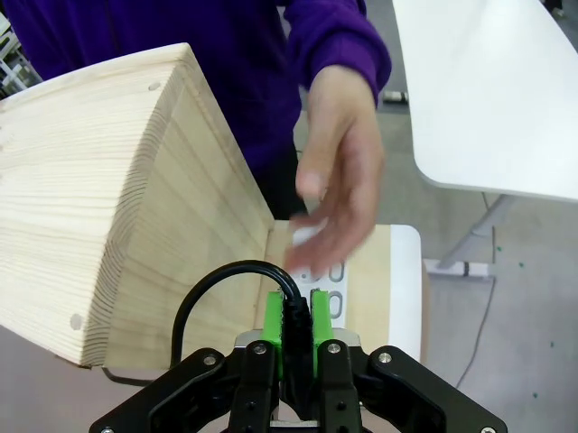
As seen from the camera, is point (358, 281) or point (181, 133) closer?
point (181, 133)

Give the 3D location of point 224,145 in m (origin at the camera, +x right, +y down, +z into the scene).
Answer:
(-0.054, -0.064, 0.262)

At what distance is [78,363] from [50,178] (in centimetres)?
11.5

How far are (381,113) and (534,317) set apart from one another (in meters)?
1.28

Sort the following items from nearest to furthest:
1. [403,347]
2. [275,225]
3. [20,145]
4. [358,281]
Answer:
[20,145] < [403,347] < [358,281] < [275,225]

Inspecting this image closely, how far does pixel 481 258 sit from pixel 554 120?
88.2 centimetres

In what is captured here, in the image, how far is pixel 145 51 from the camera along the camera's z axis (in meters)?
0.19

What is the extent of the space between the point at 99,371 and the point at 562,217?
6.310 ft

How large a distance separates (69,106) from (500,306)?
1.52 metres

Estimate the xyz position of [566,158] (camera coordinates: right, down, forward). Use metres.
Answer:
(0.562, -0.132, 0.480)

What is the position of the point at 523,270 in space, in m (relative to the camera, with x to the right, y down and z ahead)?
(1.061, 0.213, 1.206)

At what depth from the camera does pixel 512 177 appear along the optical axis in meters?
0.49

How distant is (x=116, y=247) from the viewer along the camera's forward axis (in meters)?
0.14

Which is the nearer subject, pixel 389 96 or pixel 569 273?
pixel 569 273

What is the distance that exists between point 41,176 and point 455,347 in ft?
4.58

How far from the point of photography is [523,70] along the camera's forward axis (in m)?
0.58

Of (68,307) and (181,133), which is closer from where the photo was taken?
(68,307)

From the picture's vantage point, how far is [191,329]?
0.24 m

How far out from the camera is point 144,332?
170mm

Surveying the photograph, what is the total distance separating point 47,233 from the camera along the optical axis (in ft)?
0.48

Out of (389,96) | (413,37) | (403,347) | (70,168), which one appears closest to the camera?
(70,168)

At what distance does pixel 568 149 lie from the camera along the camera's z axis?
1.597 feet

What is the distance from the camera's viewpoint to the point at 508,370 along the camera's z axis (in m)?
1.05
